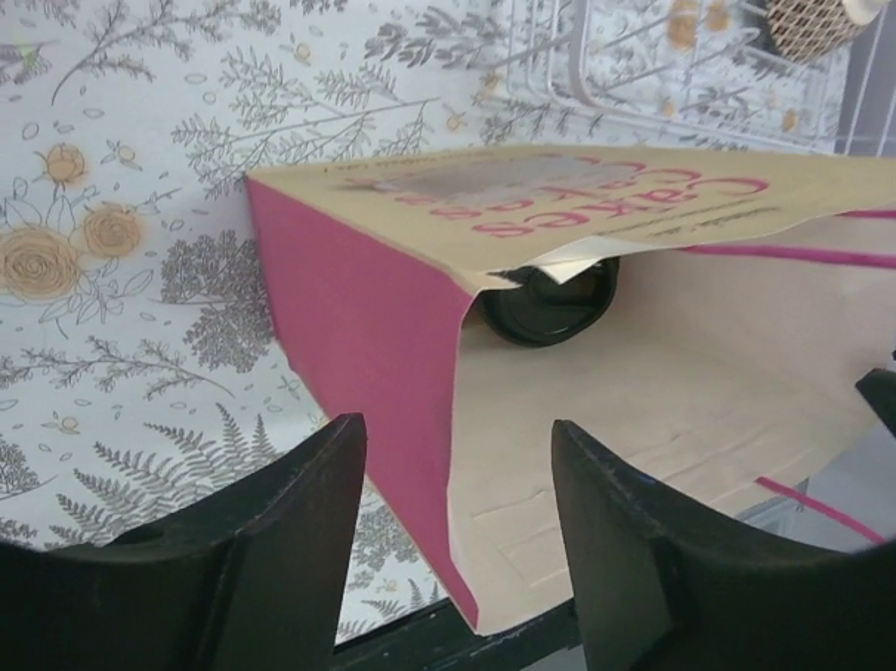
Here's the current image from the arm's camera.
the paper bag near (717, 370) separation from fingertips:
203 mm
